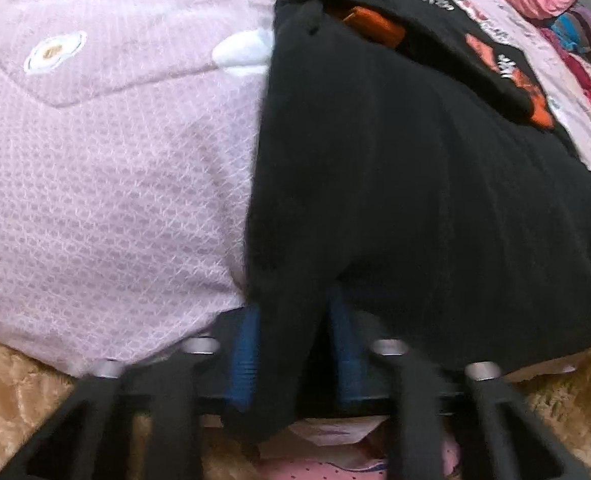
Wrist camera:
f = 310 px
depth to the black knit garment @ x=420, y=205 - 0.130 m
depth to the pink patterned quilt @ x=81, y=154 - 0.098 m
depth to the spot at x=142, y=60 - 0.120 m
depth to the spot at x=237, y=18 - 0.151 m
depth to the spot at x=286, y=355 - 0.104 m
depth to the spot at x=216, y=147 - 0.117 m
